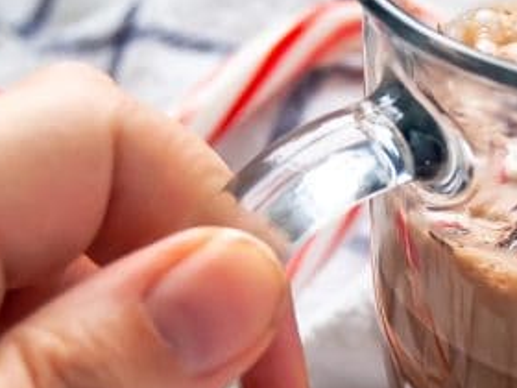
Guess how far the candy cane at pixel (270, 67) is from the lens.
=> 469 millimetres or so.
